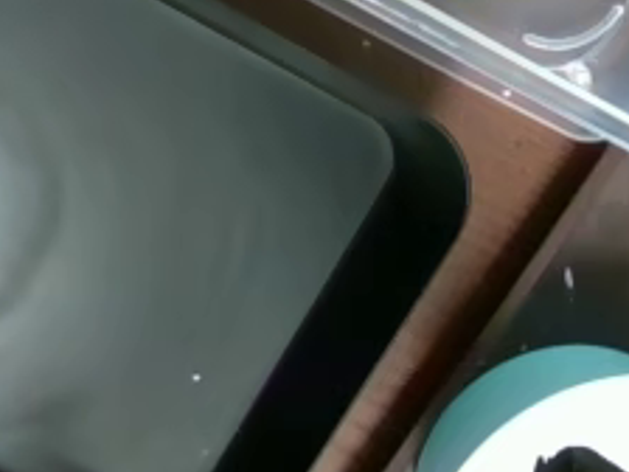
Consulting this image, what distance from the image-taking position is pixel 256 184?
0.913 ft

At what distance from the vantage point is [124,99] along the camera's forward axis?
0.863 feet

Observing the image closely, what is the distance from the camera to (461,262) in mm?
301

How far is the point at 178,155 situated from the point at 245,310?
5.5cm

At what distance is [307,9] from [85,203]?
0.288 feet

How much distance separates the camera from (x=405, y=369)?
310mm

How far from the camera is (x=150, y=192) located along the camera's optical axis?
0.27 meters

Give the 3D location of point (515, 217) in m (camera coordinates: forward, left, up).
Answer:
(0.299, -0.064, 0.006)

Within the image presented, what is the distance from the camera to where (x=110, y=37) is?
256mm

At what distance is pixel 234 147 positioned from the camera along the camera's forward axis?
274 mm

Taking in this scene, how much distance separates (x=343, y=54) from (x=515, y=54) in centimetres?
5.1

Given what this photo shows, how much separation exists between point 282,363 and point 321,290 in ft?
0.09

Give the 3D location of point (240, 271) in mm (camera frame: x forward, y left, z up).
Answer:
(287, 24, -11)

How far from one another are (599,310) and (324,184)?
10.5 cm

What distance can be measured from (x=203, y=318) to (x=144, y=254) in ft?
0.09

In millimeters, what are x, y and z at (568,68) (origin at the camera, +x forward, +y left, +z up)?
(281, -77, 51)

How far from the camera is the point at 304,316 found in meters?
0.30

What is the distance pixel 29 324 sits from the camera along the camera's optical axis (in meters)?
0.28
